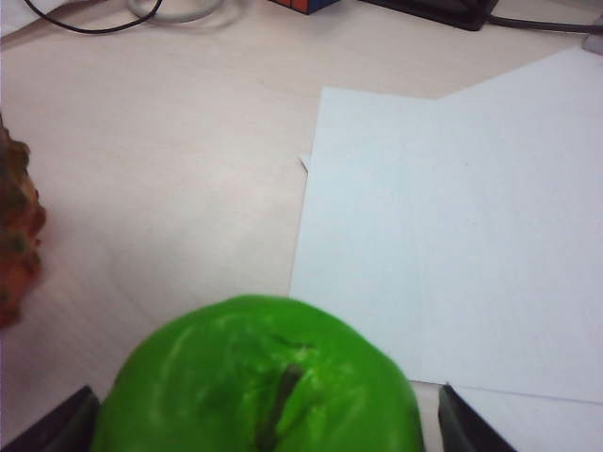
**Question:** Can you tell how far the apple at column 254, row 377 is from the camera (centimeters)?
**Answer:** About 8.8 centimeters from the camera.

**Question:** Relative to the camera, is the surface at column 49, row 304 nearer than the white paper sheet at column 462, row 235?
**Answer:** yes

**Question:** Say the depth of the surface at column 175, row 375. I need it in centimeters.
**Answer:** The surface at column 175, row 375 sits about 8.7 centimeters away.

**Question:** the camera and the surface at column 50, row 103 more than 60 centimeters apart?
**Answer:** no

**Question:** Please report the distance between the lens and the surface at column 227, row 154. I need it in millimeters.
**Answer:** 243 millimeters from the camera.

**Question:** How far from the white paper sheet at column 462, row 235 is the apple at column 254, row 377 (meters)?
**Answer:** Around 0.155 meters.

